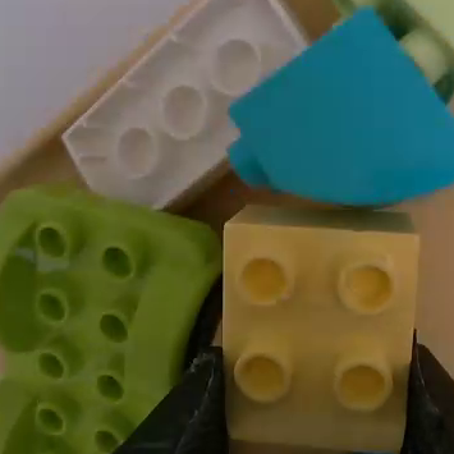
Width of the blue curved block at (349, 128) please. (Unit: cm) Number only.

3.2

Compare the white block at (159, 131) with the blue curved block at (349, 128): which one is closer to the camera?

blue curved block

